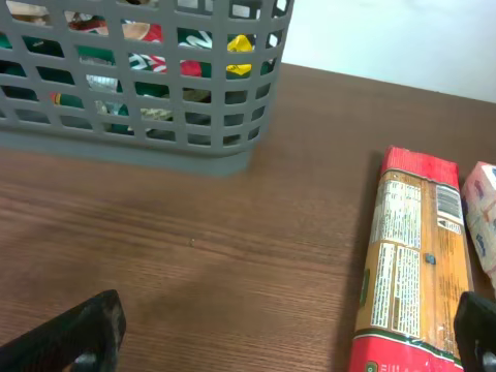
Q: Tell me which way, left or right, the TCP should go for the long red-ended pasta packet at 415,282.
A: right
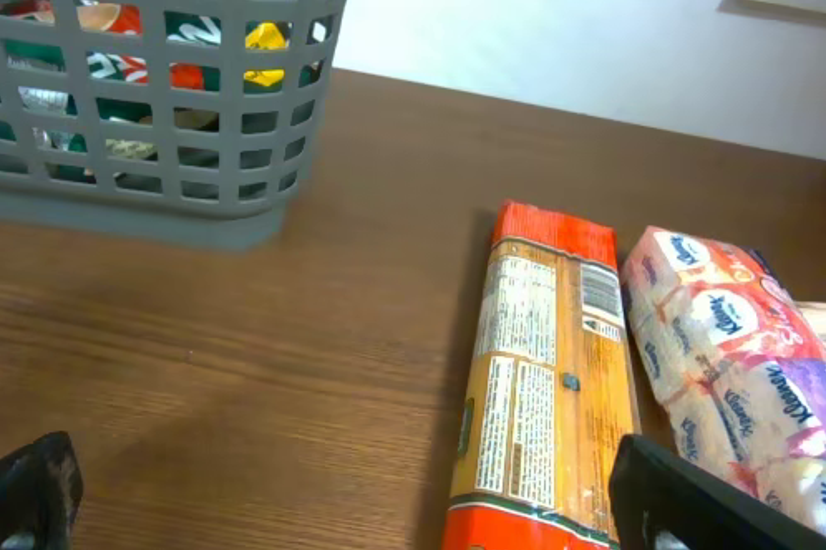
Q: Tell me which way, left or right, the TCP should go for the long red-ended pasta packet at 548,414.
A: right
